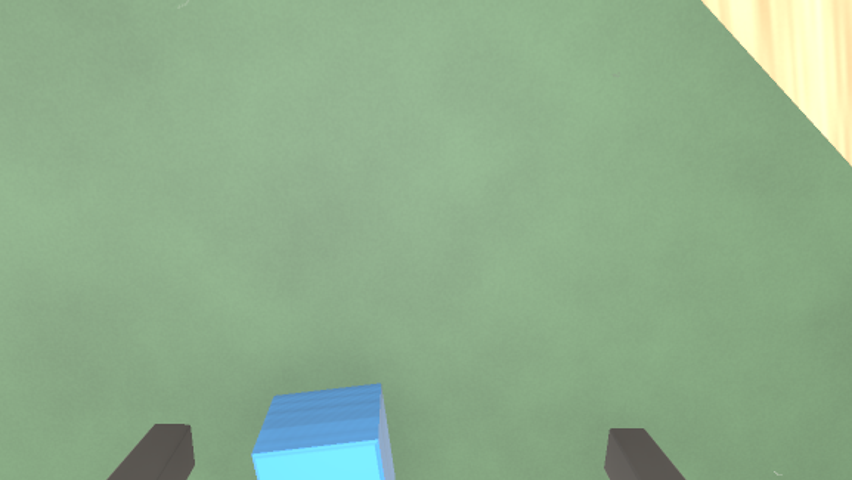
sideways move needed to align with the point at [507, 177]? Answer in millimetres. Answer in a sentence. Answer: With respect to the gripper tips, the lateral displacement of the point at [507, 177] is 26 millimetres right.
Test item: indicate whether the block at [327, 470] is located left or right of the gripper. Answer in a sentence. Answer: In this image, the block at [327, 470] sits on the gripper's left.
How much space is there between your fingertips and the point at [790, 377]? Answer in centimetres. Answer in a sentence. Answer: The gap from the gripper tips to the point at [790, 377] is around 11.0 centimetres.
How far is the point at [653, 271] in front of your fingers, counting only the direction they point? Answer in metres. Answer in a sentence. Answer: The forward offset of the point at [653, 271] from the gripper's fingertips along the tool axis is 0.020 metres.
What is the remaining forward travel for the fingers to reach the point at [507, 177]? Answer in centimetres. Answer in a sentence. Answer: Depth-wise, along the approach, the point at [507, 177] lies in front of the fingers by 1.9 centimetres.
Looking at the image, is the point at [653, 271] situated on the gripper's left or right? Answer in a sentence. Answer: To bring the tool in line with the point at [653, 271], nudge it right.
